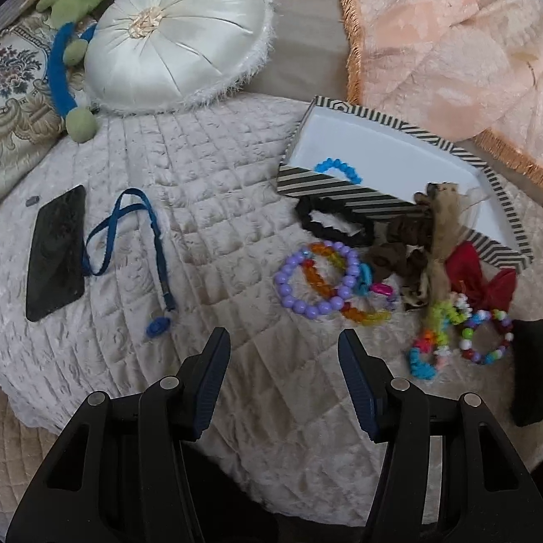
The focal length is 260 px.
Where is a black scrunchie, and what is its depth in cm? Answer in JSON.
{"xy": [364, 239], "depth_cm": 22.1}
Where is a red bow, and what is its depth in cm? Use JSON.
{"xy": [464, 267], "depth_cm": 18.9}
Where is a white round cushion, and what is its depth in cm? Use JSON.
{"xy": [171, 78], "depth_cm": 29.2}
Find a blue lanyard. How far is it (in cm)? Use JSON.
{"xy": [110, 223], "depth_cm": 16.6}
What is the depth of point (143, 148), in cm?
28.2
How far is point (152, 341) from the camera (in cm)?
16.1
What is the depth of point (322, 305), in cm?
17.6
